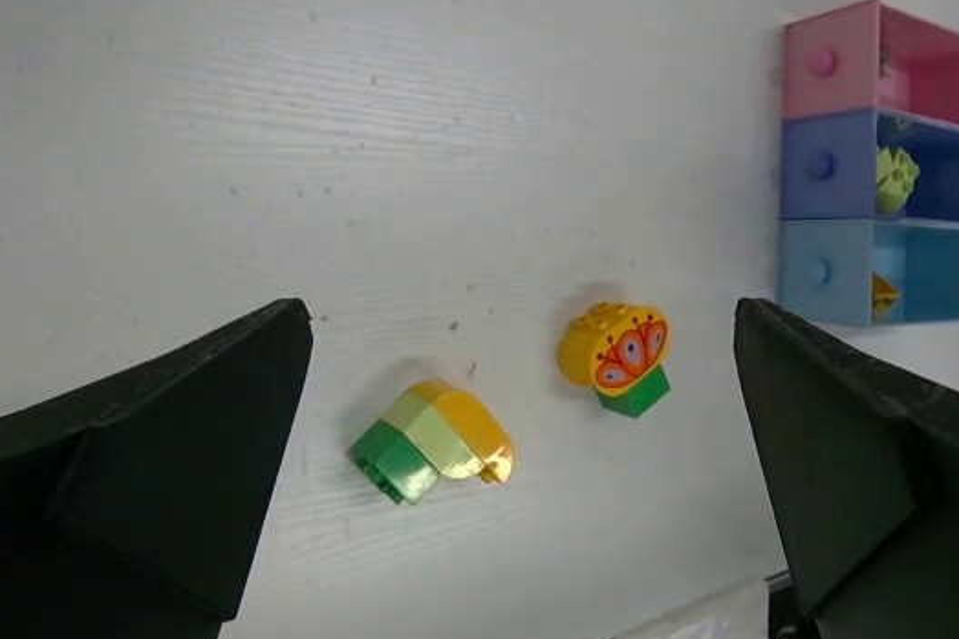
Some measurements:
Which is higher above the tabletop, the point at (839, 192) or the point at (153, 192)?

The point at (839, 192)

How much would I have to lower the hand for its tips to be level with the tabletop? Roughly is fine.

9 in

